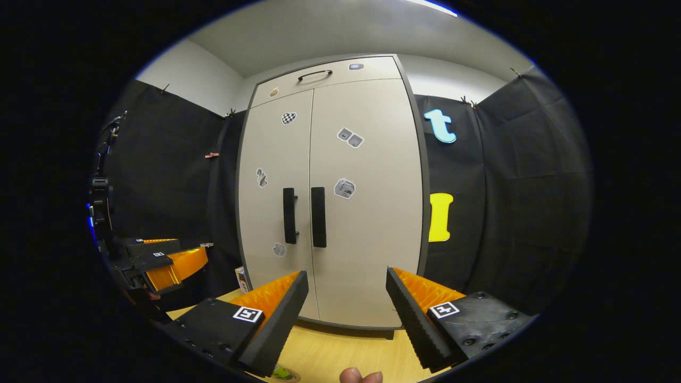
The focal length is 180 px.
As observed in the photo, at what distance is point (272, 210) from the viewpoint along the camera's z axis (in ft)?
1.357

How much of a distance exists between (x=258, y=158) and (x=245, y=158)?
0.201 feet

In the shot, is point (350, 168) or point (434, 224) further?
point (434, 224)

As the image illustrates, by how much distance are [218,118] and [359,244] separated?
1432 mm

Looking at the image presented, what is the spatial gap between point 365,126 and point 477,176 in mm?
944

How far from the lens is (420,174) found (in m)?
0.331

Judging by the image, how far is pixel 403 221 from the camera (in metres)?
0.338

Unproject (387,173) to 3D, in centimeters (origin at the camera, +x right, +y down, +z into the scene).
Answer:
(9.6, -5.2, 34.9)

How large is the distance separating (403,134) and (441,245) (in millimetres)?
862

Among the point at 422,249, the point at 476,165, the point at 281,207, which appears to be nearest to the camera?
the point at 422,249

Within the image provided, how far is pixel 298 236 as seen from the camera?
0.393 m

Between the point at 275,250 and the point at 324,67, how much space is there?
0.655 metres

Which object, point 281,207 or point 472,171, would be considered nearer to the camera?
point 281,207

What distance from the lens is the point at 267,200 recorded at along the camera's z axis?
419 millimetres

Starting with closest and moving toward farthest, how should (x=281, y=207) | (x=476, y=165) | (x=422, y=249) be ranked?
(x=422, y=249) < (x=281, y=207) < (x=476, y=165)

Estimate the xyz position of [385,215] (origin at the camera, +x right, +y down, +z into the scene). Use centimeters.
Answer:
(9.3, 4.8, 34.7)

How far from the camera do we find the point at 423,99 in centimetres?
93.6

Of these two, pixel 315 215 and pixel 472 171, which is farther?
pixel 472 171

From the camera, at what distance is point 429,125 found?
91.8 cm

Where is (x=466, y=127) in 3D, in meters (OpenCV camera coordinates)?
(0.868, -0.538, 0.866)

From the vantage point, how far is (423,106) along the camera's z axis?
3.061 ft

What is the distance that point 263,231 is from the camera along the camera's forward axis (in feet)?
1.379

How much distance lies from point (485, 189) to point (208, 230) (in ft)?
6.352
